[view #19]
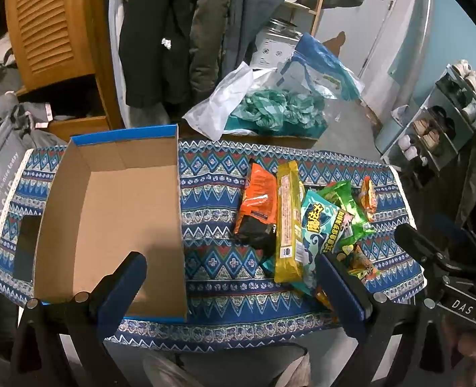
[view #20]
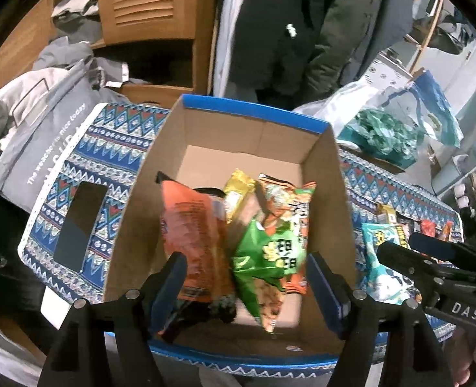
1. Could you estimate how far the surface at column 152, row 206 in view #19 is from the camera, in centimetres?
The scene depth at the surface at column 152, row 206 in view #19 is 36.7 centimetres.
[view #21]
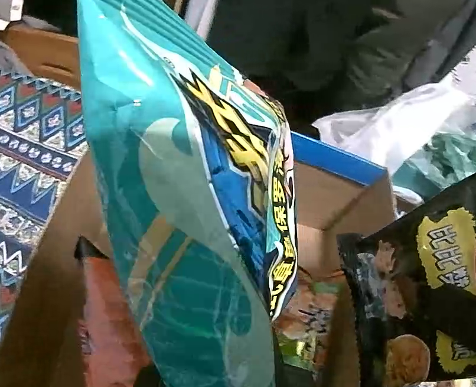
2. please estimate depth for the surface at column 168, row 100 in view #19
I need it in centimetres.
From the lens, the surface at column 168, row 100 in view #19 is about 57.6 centimetres away.
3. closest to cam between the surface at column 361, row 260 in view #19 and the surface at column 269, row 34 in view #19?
Of the surface at column 361, row 260 in view #19 and the surface at column 269, row 34 in view #19, the lower depth value goes to the surface at column 361, row 260 in view #19.
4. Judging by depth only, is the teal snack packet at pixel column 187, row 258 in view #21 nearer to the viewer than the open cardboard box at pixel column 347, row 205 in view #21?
yep
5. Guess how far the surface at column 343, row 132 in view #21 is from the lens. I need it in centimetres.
The surface at column 343, row 132 in view #21 is at a depth of 53.5 centimetres.
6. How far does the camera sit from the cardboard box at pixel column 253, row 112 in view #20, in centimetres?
The estimated depth of the cardboard box at pixel column 253, row 112 in view #20 from the camera is 26.8 centimetres.
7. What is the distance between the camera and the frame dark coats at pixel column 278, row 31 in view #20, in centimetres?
The camera sees the frame dark coats at pixel column 278, row 31 in view #20 at a depth of 36.4 centimetres.
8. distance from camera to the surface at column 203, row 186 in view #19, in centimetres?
The distance from the camera to the surface at column 203, row 186 in view #19 comes out to 39.4 centimetres.
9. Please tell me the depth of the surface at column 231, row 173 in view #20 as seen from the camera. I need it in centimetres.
The estimated depth of the surface at column 231, row 173 in view #20 from the camera is 33.0 centimetres.
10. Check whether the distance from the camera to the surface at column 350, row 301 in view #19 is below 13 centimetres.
yep
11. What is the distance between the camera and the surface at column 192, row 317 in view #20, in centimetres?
The surface at column 192, row 317 in view #20 is at a depth of 14.6 centimetres.
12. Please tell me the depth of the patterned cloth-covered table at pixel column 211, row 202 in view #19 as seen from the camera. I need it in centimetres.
The camera is separated from the patterned cloth-covered table at pixel column 211, row 202 in view #19 by 37.4 centimetres.
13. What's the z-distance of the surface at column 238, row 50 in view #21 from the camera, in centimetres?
Along the camera's viewing axis, the surface at column 238, row 50 in view #21 is 50.8 centimetres out.
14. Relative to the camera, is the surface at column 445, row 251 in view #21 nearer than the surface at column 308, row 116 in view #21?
yep
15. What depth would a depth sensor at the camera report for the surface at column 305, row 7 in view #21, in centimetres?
As far as I can tell, the surface at column 305, row 7 in view #21 is 47.4 centimetres from the camera.
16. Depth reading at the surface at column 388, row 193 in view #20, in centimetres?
Relative to the camera, the surface at column 388, row 193 in view #20 sits at a depth of 35.3 centimetres.
